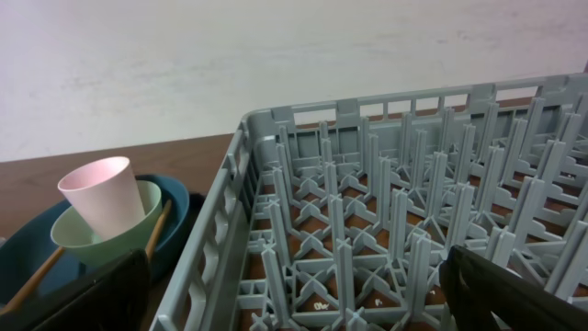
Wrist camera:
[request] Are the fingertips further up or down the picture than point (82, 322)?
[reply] up
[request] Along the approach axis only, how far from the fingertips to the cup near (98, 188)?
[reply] ~20.0cm
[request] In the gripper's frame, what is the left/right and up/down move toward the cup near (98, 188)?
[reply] 20.5cm to the left, 8.2cm down
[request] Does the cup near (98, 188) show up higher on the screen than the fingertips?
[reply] yes
